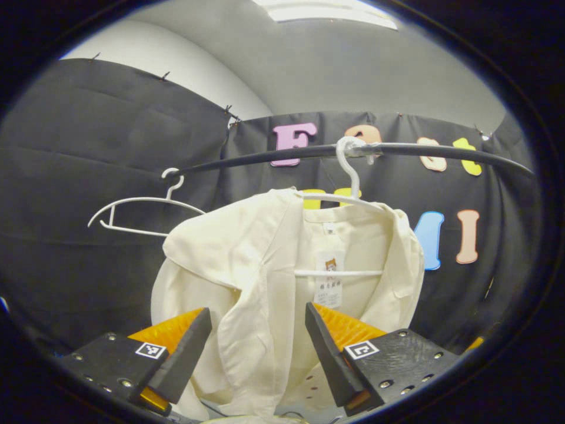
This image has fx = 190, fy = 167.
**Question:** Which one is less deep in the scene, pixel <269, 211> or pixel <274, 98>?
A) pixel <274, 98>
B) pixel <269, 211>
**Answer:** B

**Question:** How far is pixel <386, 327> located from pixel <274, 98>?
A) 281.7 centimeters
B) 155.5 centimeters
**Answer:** A

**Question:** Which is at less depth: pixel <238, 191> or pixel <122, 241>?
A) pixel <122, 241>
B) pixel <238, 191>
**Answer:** A

